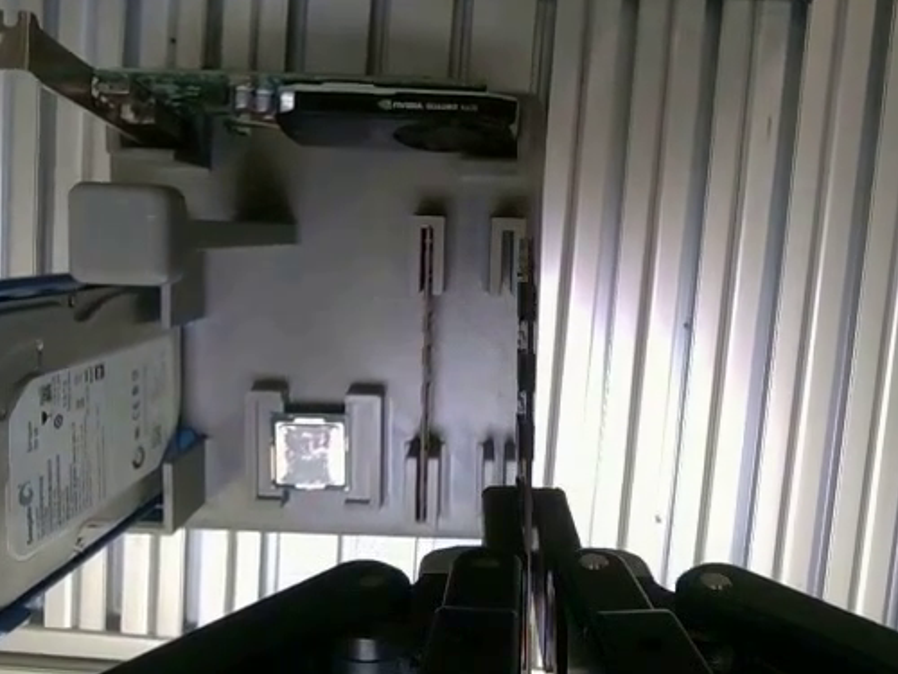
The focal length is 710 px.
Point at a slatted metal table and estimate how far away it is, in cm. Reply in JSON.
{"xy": [708, 302], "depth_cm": 34.3}
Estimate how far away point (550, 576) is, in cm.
13.1
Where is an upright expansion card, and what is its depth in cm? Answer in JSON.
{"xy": [315, 103], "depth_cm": 25.7}
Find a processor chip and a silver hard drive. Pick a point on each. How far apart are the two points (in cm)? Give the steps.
Processor chip: pixel (308, 450), depth: about 33.2 cm
Silver hard drive: pixel (52, 453), depth: about 24.3 cm
Difference across the image: about 7.0 cm
Depth difference = 33.2 - 24.3 = 8.9 cm
Total distance = sqrt(difference across the image^2 + depth difference^2) = sqrt(7.0^2 + 8.9^2) = 11.3 cm
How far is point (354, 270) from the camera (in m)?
0.34
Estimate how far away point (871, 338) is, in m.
0.35
